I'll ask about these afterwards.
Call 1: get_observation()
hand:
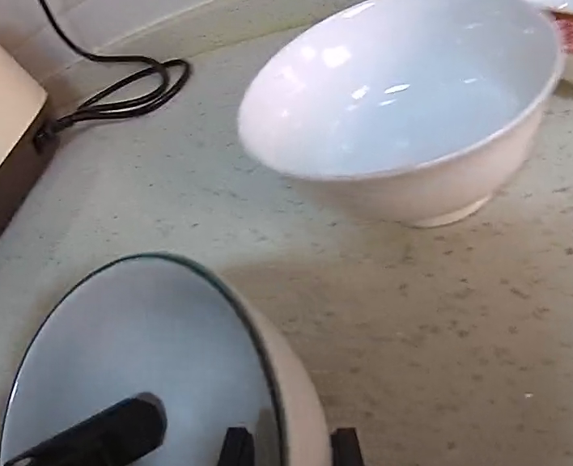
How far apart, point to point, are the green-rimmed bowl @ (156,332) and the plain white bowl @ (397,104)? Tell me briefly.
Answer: Best guess: 12.3 cm.
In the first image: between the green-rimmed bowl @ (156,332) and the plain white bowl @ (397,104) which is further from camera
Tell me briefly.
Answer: It would be the plain white bowl.
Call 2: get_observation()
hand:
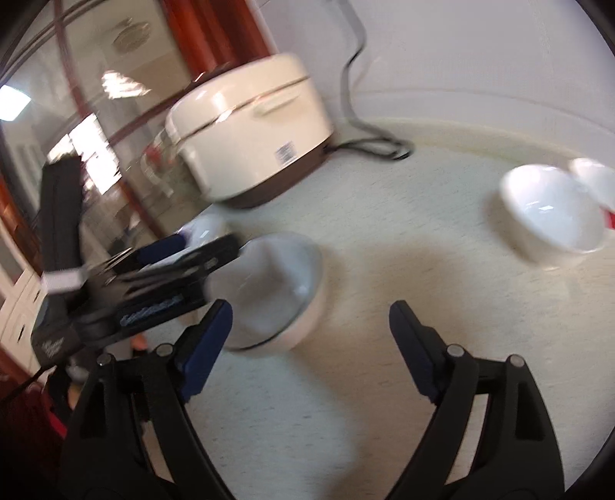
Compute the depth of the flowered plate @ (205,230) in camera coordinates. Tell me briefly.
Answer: About 31.5 cm from the camera.
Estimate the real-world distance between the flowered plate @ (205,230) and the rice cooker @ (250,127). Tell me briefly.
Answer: Close to 15.9 cm.
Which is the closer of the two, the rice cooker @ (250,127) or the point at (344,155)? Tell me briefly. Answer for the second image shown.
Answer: The rice cooker @ (250,127) is closest.
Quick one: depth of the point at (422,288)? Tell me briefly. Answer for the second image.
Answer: The point at (422,288) sits about 17.3 cm away.
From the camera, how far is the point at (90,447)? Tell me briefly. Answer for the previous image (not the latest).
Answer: 12.5 cm from the camera.
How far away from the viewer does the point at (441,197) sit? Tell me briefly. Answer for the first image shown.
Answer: I'd say 13.6 cm.
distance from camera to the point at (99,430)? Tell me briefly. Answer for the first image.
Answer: Somewhere near 12.9 cm.
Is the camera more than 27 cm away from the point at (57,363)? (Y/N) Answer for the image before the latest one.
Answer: N.
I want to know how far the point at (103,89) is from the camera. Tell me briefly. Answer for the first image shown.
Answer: Estimated at 46.6 cm.
